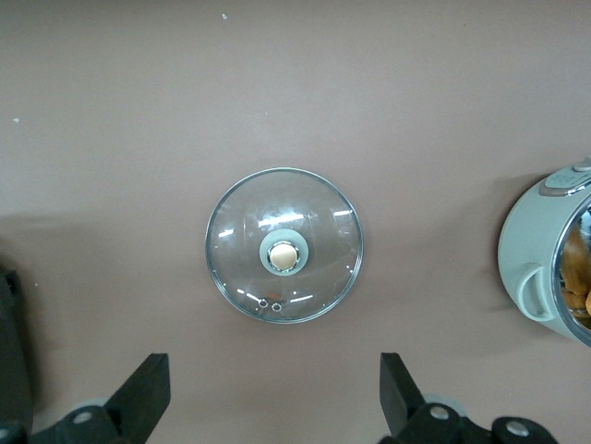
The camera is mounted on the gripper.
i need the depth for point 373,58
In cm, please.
50.7
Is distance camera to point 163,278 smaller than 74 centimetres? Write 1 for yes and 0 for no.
1
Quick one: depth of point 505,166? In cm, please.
53.4
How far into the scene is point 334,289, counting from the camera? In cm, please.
55.9
